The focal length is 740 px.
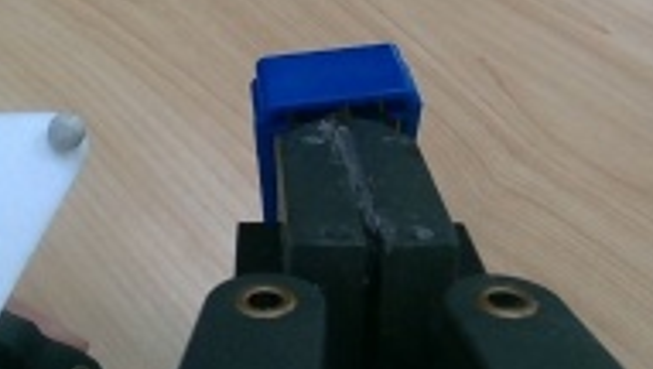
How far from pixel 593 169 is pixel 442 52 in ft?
0.260

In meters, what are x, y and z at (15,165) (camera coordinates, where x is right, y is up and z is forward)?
(-0.043, 0.003, 0.101)

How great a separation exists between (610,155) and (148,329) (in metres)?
0.178

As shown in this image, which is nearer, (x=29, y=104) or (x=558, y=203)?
(x=558, y=203)

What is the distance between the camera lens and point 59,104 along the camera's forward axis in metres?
0.291

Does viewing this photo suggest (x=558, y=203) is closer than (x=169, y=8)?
Yes

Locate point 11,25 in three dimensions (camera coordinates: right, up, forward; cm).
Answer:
(-14.1, 7.1, 32.0)

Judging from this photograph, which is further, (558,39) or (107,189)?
(558,39)

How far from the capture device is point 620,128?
291 mm

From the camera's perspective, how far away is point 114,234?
0.826ft

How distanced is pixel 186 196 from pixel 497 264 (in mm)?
109

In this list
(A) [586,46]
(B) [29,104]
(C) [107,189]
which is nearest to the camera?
(C) [107,189]

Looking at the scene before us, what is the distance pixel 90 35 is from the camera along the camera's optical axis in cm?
31.7

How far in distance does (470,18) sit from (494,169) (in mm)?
87

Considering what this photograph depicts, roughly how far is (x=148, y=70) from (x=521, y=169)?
0.154 m

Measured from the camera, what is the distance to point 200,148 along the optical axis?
0.278 meters

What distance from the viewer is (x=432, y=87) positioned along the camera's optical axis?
302mm

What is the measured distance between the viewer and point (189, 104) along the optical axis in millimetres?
293

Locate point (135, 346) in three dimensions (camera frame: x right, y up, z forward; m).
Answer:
(-0.059, -0.049, 0.226)

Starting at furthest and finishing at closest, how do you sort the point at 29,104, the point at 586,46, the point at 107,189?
the point at 586,46 → the point at 29,104 → the point at 107,189

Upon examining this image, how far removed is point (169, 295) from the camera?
237 mm

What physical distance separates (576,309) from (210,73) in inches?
6.49

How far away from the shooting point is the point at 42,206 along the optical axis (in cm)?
10.0
